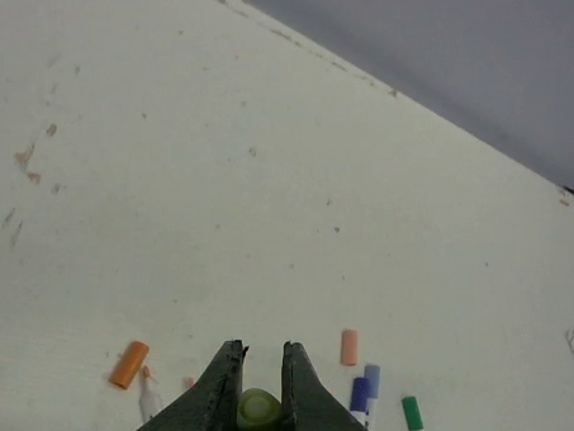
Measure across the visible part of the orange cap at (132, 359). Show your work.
Actual size: about 3.0 cm
Endpoints: (117, 384), (142, 343)
Size in the image = sqrt((142 - 117)^2 + (384 - 343)^2) = 48 px
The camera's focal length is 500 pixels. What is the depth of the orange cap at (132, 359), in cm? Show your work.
Depth = focal length * actual size / size in the image = 500 * 3.0 / 48 = 31.2 cm
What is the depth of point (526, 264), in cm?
67.9
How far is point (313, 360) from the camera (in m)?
0.42
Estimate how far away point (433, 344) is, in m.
0.52
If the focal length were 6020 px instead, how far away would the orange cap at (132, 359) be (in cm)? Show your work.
Depth = focal length * actual size / size in the image = 6020 * 3.0 / 48 = 376.2 cm
